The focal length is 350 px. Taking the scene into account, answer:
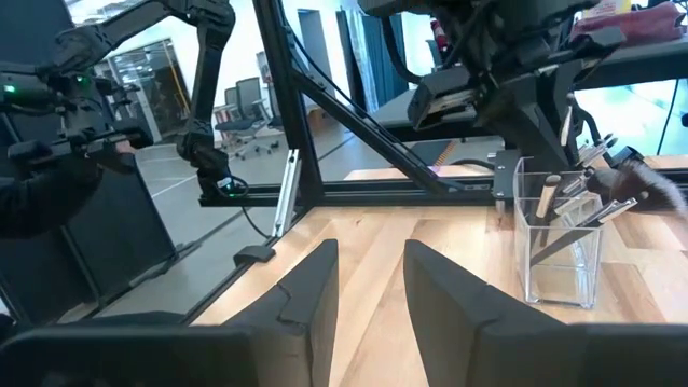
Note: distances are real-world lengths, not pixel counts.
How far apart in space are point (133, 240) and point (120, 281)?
0.248 m

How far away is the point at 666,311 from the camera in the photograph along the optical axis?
27.8 cm

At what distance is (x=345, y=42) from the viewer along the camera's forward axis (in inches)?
171.60

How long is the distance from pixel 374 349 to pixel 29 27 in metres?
2.307

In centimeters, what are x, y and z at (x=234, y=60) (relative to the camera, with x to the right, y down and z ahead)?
(-142.1, -172.0, 450.9)

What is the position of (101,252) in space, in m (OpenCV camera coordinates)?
(-1.386, 0.340, 1.968)

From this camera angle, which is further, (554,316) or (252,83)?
(252,83)

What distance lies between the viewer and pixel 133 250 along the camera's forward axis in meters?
2.113

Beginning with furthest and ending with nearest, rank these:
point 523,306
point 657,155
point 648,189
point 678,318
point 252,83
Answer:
1. point 252,83
2. point 657,155
3. point 678,318
4. point 648,189
5. point 523,306

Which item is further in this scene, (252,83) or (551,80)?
(252,83)

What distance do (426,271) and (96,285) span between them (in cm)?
238.7

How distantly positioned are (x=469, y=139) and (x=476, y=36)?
56.3cm

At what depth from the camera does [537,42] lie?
0.261 metres

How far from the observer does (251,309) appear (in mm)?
63

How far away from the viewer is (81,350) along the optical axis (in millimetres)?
34

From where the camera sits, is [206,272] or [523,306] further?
[206,272]

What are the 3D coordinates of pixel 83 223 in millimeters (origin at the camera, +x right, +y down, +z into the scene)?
(-1435, 167, 1893)

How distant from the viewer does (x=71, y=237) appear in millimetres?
1844

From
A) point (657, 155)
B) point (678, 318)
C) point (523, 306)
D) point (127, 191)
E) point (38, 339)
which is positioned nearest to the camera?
point (38, 339)

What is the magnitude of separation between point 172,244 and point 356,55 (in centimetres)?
325.9

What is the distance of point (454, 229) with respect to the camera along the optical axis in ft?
1.502

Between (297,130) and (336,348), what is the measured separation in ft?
1.197

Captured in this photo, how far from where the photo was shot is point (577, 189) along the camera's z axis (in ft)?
0.998
